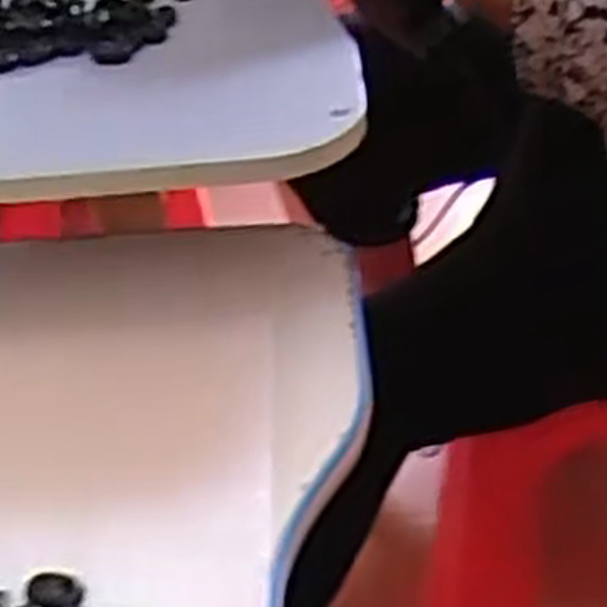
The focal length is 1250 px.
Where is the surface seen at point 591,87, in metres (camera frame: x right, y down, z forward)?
(0.157, -0.119, 0.693)

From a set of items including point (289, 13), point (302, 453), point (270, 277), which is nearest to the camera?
point (302, 453)

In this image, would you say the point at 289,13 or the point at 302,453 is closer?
the point at 302,453

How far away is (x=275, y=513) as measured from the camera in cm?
48.8

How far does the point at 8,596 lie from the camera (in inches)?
17.58

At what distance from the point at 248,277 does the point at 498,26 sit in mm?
250

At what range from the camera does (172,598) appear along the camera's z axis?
0.446 meters

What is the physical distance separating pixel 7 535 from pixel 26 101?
0.257 meters

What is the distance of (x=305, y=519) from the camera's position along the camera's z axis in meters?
0.488

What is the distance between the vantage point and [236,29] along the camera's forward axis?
72.3 centimetres

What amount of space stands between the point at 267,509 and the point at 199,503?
0.030 metres

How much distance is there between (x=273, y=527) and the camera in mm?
479

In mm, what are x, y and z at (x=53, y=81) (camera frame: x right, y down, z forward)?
(-134, -119, 654)

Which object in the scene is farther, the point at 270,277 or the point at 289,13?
the point at 289,13

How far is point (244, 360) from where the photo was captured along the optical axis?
562mm

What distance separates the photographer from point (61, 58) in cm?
66.8

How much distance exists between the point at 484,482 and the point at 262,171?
1.243 feet

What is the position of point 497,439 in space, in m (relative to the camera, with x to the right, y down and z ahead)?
(0.124, 0.087, 0.833)

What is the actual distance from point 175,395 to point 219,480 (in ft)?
0.189

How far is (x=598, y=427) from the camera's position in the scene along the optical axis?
84.1 centimetres

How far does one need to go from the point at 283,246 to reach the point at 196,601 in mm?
227

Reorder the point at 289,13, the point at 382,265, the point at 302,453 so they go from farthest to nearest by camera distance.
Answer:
1. the point at 382,265
2. the point at 289,13
3. the point at 302,453
